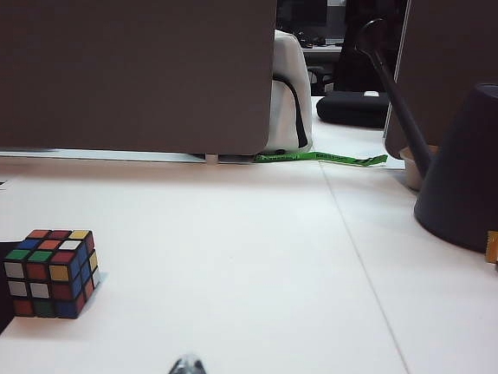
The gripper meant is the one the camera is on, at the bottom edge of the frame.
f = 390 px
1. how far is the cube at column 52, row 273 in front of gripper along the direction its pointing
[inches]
7.5in
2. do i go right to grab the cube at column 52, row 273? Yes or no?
No
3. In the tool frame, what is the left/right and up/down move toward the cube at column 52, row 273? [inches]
5.6in left, then 5.5in down
